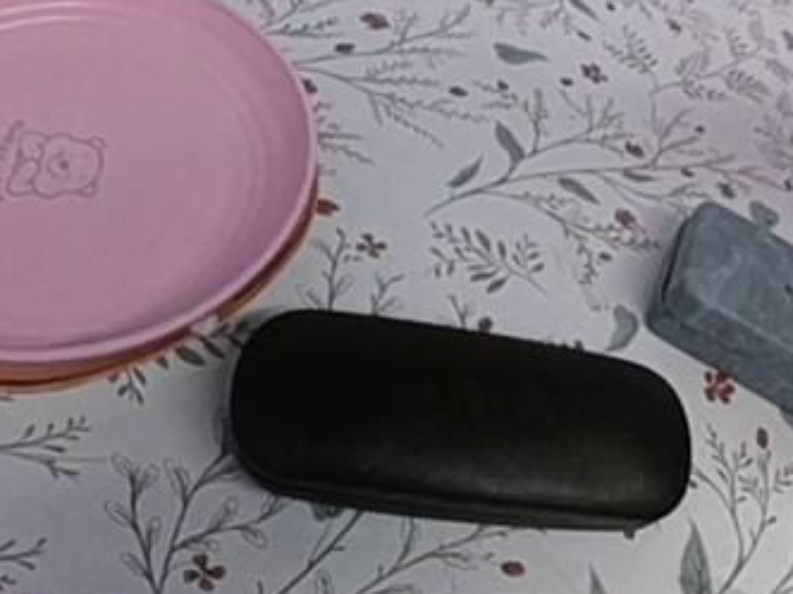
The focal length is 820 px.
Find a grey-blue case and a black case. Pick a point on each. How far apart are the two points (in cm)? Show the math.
Grey-blue case: at (741, 301), depth ~ 31.0 cm
Black case: at (364, 413), depth ~ 24.7 cm
Difference across the image ~ 15.4 cm
Depth difference = 31.0 - 24.7 = 6.3 cm
Total distance = sqrt(difference across the image**2 + depth difference**2) = sqrt(15.4**2 + 6.3**2) = 16.6 cm
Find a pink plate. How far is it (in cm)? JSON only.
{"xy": [63, 163], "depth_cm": 29.6}
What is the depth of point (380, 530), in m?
0.258
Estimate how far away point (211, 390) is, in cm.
27.5
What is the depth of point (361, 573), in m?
0.247
